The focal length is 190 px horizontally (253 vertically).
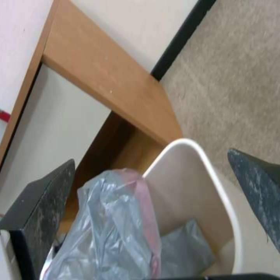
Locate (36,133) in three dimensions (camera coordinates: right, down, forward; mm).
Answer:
(-219, -10, 400)

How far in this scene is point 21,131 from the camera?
38.9 centimetres

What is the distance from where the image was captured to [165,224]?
36.9 cm

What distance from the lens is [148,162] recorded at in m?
0.604

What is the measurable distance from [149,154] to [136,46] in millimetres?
322

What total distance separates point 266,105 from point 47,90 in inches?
19.19

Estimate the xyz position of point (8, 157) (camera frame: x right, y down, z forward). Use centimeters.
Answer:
(-29.1, 2.9, 41.2)

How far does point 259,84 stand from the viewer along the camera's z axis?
0.485m

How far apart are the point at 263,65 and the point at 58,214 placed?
1.852ft

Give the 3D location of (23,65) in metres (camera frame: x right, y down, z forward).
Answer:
(-0.407, -0.197, 0.657)

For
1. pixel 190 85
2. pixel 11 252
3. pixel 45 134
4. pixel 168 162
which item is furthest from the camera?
pixel 190 85

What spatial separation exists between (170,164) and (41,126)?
0.279m

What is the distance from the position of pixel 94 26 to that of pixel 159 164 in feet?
1.517

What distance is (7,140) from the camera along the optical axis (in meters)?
0.374

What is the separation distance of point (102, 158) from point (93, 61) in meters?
0.465

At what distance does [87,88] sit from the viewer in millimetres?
376

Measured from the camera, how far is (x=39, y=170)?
1.499ft

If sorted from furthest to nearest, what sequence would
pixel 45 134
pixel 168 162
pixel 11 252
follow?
1. pixel 45 134
2. pixel 168 162
3. pixel 11 252

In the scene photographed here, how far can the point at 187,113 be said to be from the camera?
0.639 m

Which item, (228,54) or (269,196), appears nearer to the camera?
(269,196)

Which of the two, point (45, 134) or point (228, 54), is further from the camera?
point (228, 54)

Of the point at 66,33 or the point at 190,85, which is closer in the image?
the point at 66,33

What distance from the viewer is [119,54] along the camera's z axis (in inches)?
24.46
